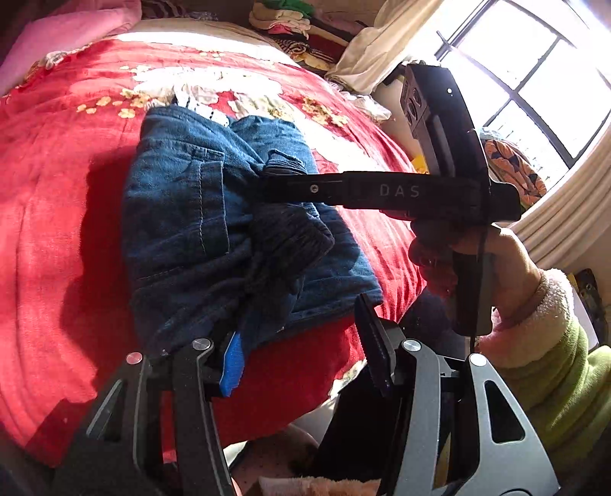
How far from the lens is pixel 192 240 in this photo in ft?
0.370

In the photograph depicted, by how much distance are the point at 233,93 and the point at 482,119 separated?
239.2 centimetres

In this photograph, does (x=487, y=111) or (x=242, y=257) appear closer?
(x=242, y=257)

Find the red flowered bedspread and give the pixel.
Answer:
(57, 198)

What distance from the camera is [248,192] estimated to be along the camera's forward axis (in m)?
0.149

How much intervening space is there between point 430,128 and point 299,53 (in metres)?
1.704

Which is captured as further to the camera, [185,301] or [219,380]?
[185,301]

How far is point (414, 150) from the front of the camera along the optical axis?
1528mm

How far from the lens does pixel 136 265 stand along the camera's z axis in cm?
10.0

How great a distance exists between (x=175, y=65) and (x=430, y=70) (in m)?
0.452

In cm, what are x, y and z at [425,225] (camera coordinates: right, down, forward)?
(8.2, -1.3, 14.5)

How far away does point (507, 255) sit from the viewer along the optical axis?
115 millimetres

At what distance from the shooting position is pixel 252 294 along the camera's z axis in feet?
0.425

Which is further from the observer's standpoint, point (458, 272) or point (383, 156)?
point (383, 156)

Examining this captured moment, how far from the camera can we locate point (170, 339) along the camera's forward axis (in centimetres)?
9.5

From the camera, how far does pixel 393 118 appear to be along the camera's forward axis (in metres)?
1.594

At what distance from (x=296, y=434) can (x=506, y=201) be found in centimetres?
44.5

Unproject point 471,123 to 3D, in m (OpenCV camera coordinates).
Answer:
(0.103, -0.075, 0.104)
